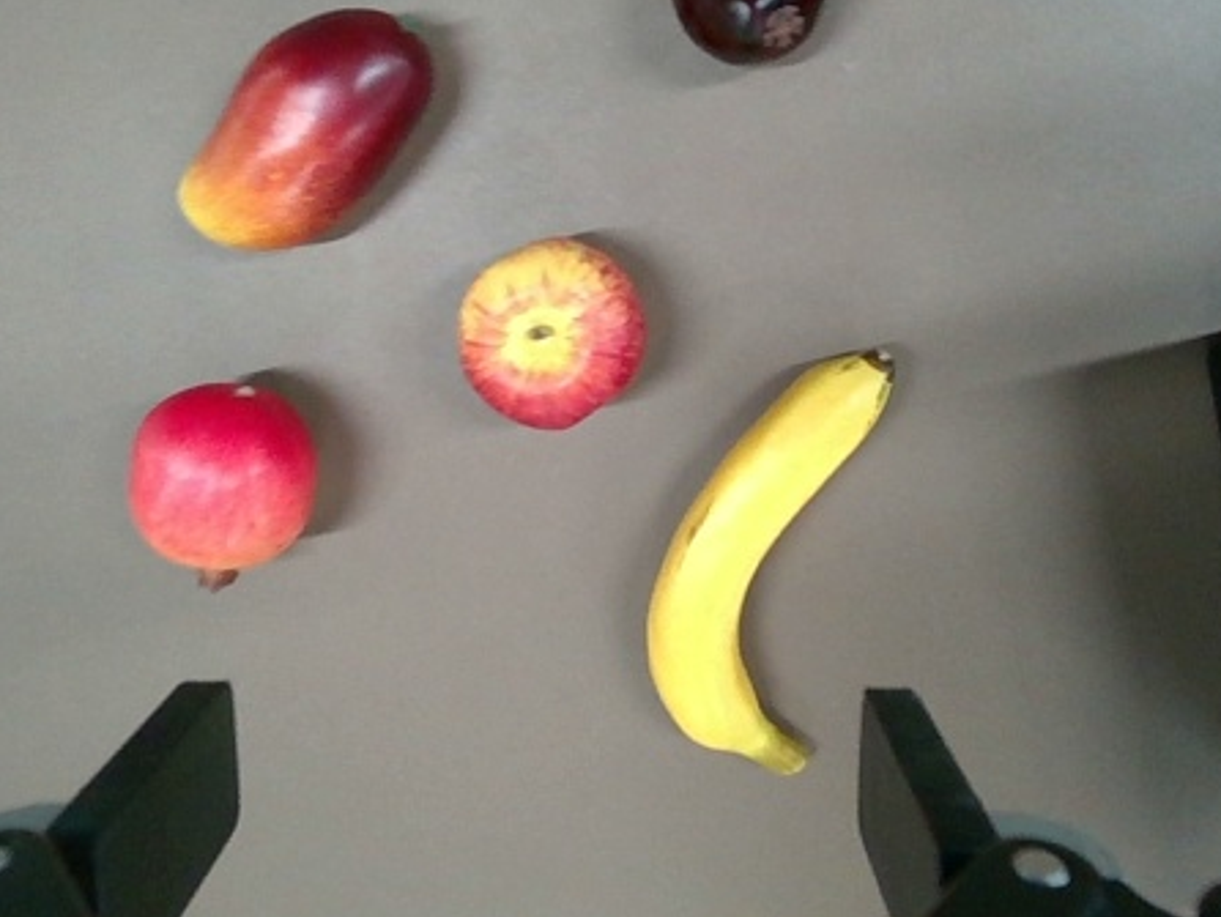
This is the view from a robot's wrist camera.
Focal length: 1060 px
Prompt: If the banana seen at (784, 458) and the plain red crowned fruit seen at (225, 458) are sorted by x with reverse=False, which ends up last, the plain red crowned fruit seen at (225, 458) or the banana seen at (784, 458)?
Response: the banana

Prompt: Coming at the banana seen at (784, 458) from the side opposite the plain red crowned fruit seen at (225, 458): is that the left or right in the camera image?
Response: right

